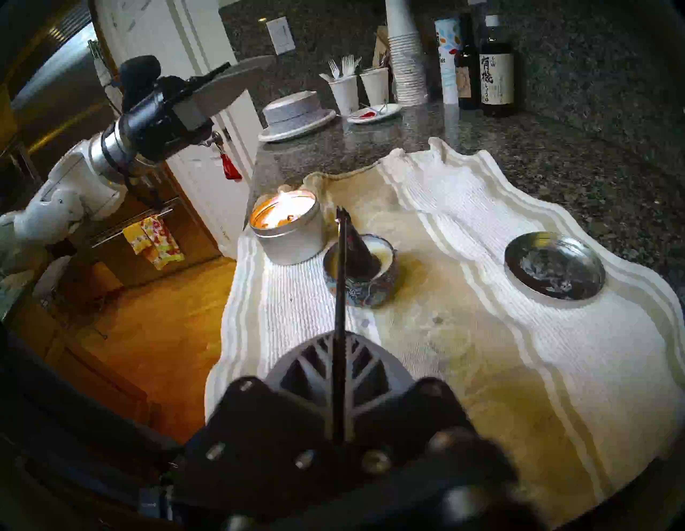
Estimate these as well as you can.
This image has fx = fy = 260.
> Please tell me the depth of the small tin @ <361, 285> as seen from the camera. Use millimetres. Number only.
185
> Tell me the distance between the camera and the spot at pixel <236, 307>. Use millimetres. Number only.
260
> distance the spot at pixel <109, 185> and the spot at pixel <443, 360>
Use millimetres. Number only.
411
